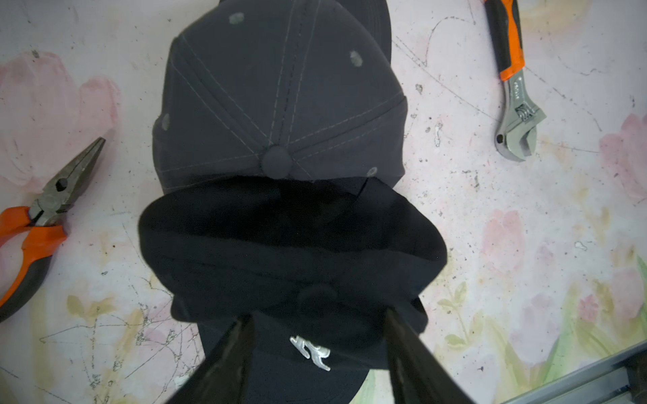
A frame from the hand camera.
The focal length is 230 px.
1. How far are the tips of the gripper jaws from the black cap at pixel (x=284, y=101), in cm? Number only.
9.5
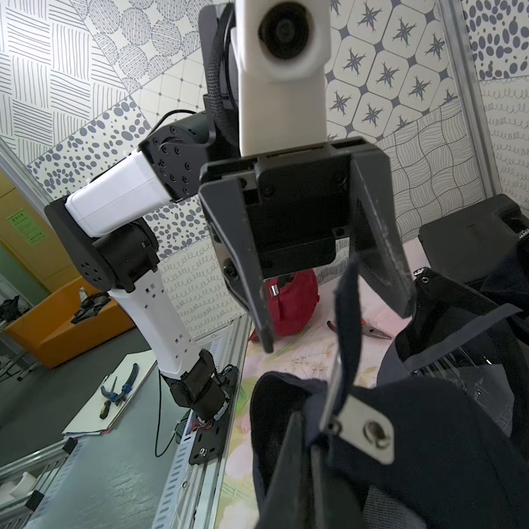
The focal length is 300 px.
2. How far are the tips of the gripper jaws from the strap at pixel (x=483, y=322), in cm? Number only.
28.3
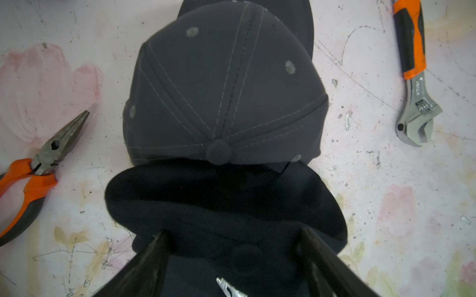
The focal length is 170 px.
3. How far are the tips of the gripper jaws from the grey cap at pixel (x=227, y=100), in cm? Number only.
7.4
